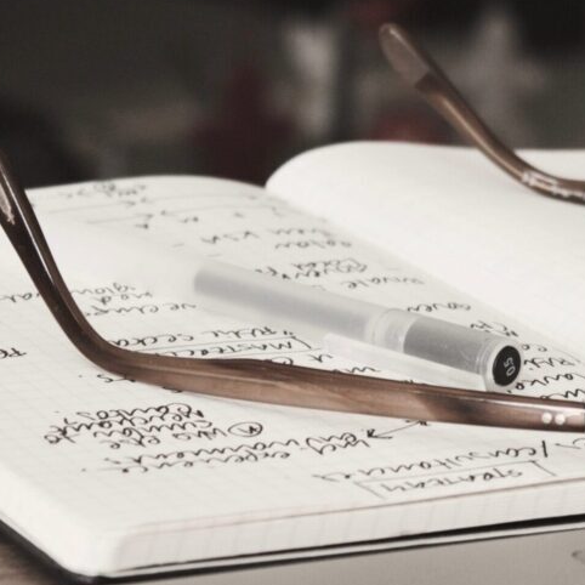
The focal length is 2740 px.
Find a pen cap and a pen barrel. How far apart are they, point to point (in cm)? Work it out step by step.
Pen cap: pixel (448, 345), depth ≈ 50.1 cm
Pen barrel: pixel (285, 304), depth ≈ 52.4 cm
Gap in the image plane ≈ 3.2 cm
Depth gap = 52.4 - 50.1 = 2.3 cm
Straight-line distance = √(gap in the image plane² + depth gap²) = √(3.2² + 2.3²) = 3.9 cm
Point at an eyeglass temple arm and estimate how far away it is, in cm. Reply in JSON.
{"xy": [253, 370], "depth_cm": 48.1}
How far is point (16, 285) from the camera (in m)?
0.541
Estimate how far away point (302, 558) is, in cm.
44.3
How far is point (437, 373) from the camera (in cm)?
50.3
